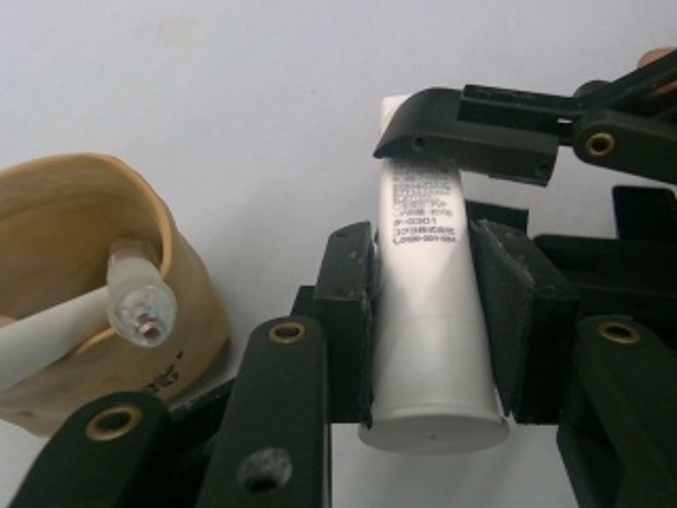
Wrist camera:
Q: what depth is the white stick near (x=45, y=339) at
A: 115 millimeters
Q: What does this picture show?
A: It shows a robotic gripper grasping a white tube next to a tan container on a pale surface.
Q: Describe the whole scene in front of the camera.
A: A dark gripper is holding a white cylindrical tube with printed text on it above a pale surface. To the left is a tan, rounded container with a white stick-like item and a clear-tipped object inside it.
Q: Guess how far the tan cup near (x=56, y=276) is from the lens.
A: 179 millimeters
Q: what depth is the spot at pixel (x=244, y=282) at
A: 211 millimeters
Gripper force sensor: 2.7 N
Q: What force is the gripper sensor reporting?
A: The gripper force sensor reads 2.7 N.
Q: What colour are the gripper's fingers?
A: The gripper's fingers are black.
